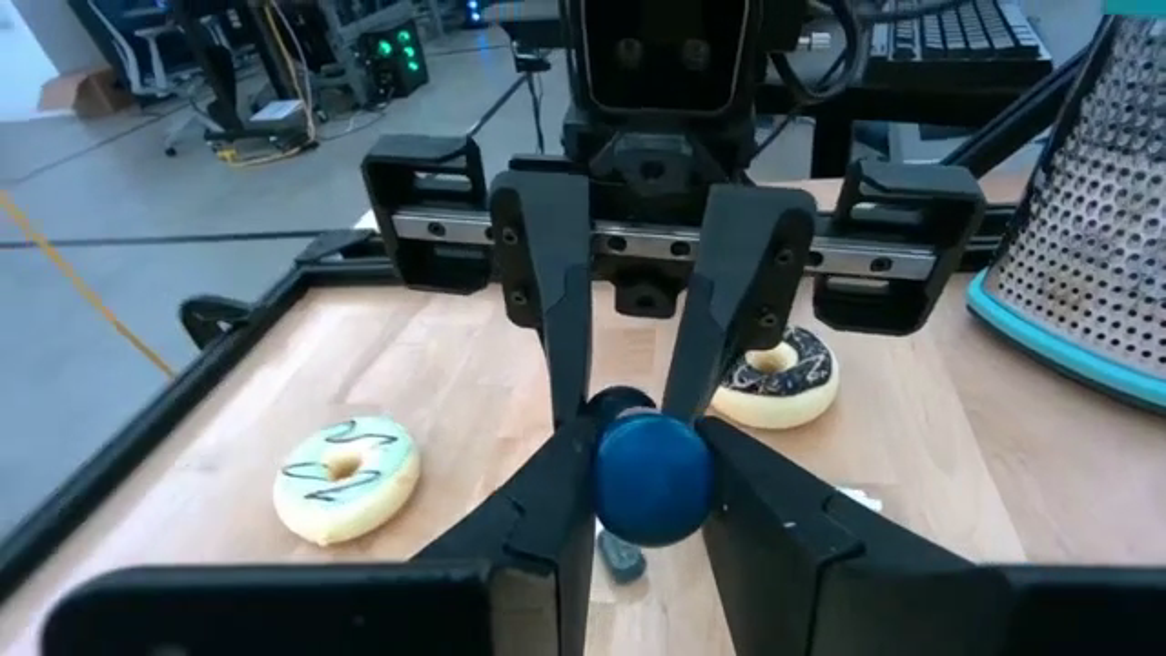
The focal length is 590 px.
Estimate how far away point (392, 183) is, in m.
0.192
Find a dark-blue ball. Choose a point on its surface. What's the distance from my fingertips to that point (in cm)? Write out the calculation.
Where the fingertips would meet: pixel (642, 437), depth ≈ 11.0 cm
Dark-blue ball: pixel (653, 458), depth ≈ 8.8 cm
Ahead = object depth - fingertip depth = 8.8 - 11.0 = -2.2 cm
Right of the fingertips ≈ 0.0 cm
Down from the fingertips ≈ 0.0 cm
Distance = sqrt(ahead^2 + right^2 + down^2) = sqrt((-2.2)^2 + 0.0^2 + 0.0^2) = 2.2 cm
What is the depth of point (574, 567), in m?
0.070
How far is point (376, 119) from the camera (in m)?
3.879
